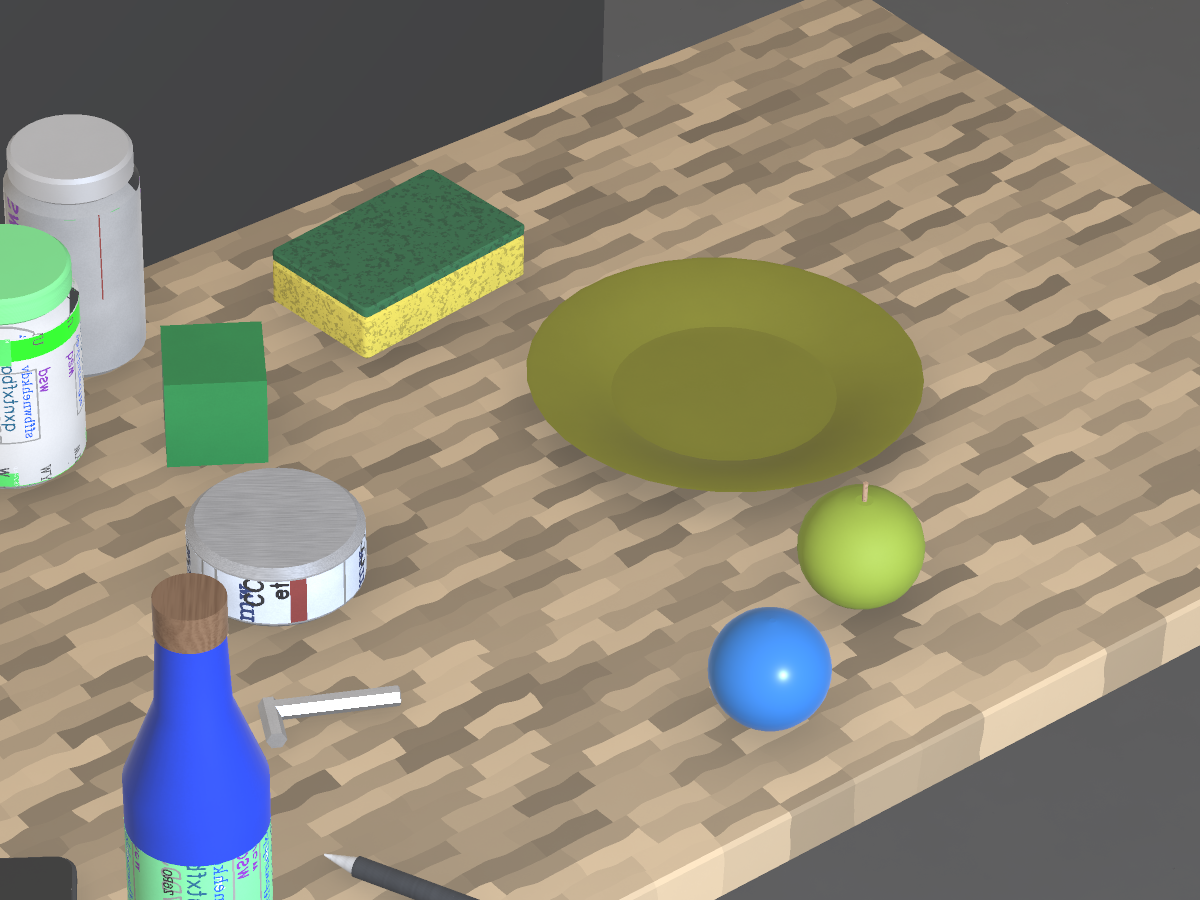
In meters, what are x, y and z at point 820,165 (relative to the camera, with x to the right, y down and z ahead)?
(0.118, -0.153, 2.533)

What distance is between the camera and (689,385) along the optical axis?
7.756 ft

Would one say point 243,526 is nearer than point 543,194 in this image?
Yes

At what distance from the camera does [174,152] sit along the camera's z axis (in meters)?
2.744

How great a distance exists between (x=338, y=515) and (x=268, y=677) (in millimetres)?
90

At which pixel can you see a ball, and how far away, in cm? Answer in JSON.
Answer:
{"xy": [769, 669], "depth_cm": 212.2}

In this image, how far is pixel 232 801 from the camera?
1895 millimetres

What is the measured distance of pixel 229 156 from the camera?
277.4cm

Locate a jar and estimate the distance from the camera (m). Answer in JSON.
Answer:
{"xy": [91, 218], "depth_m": 2.301}

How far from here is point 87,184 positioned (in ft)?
7.518

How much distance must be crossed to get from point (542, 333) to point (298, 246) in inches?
5.35

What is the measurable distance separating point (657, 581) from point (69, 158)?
357 mm

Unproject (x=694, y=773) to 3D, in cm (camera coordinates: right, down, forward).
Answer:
(4.3, 14.6, 213.4)

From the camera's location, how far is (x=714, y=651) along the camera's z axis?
7.025 feet

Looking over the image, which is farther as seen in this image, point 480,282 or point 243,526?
point 480,282

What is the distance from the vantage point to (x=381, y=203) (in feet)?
7.994

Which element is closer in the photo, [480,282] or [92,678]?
[92,678]

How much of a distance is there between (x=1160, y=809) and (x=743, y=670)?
100.2 cm

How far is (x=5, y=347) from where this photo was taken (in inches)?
87.85
